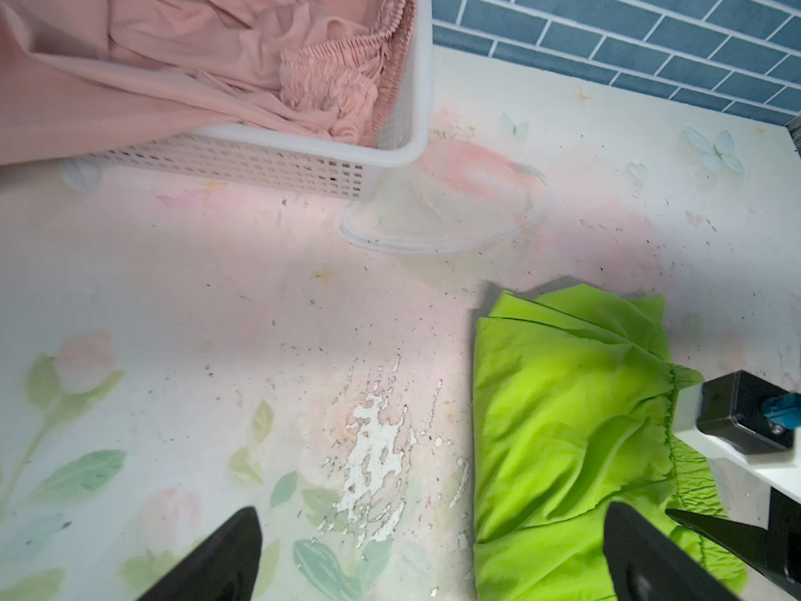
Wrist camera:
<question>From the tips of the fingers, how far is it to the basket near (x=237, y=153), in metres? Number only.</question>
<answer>0.300</answer>
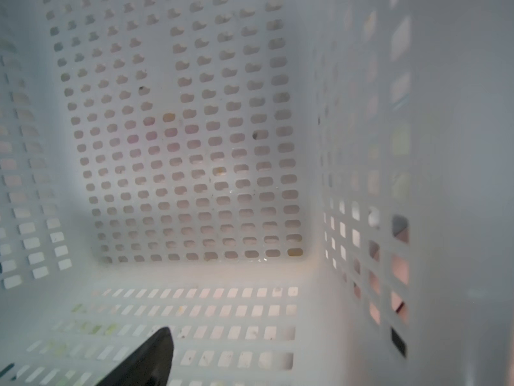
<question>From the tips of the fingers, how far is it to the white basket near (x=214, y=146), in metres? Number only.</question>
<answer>0.121</answer>
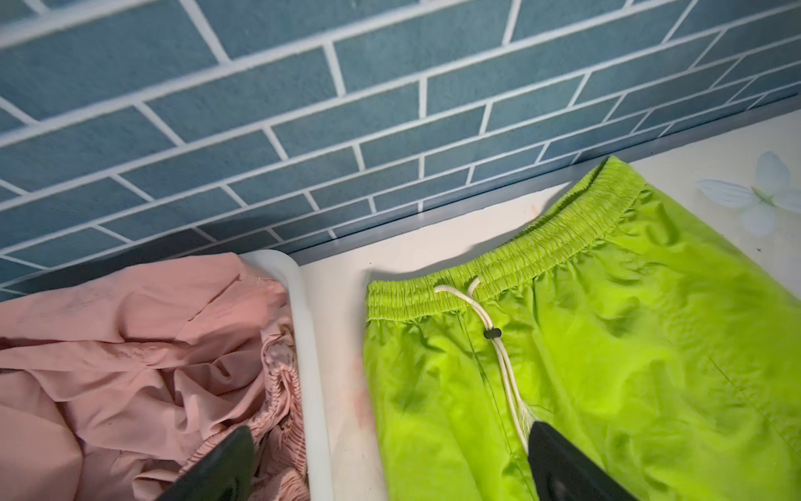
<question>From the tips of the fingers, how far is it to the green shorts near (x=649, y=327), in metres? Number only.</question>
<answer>0.316</answer>
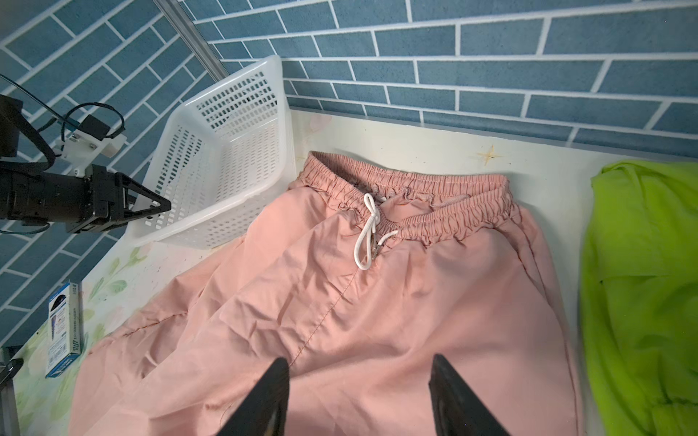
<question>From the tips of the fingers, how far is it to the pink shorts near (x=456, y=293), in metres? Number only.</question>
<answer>0.212</answer>
